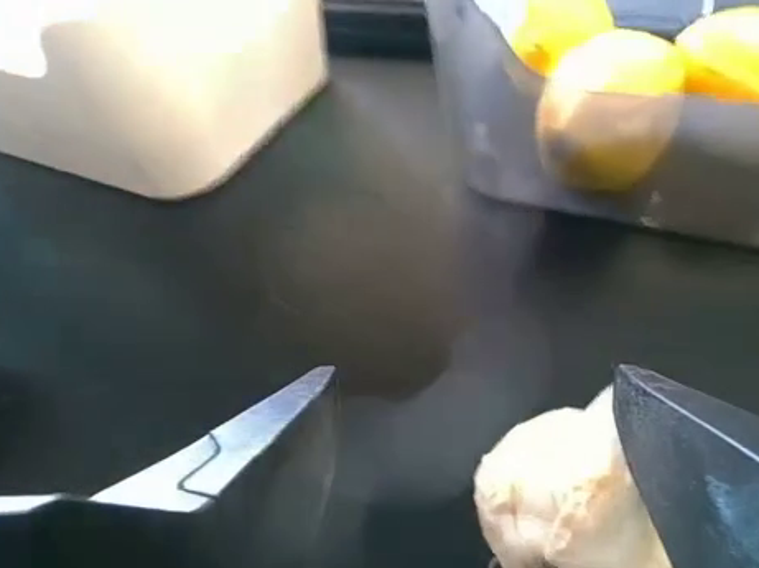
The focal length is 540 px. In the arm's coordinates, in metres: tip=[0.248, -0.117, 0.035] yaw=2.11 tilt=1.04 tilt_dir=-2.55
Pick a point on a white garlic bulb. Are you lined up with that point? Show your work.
White garlic bulb: at (560, 493)
Where the gripper would land if lowered straight down: (493, 482)
Error right in the image ≈ 0.013 m
Error up in the image ≈ -0.017 m
Image right, in the arm's axes = (cos(yaw), sin(yaw)) = (cos(2.11), sin(2.11)) = (-0.513, 0.858)
Image up, in the arm's axes = (-sin(yaw), cos(yaw)) = (-0.858, -0.513)
Move = error right · image right + error up · image up = 0.013 · (-0.513, 0.858) + (-0.017) · (-0.858, -0.513) = (0.008, 0.020) m
Target = tip + move = (0.248, -0.117) + (0.008, 0.020) = (0.256, -0.097) m
Distance to move = √(0.008² + 0.020²) = 0.022 m
Lined up (within 0.02 m)? 0.022 ≥ 0.02, so no
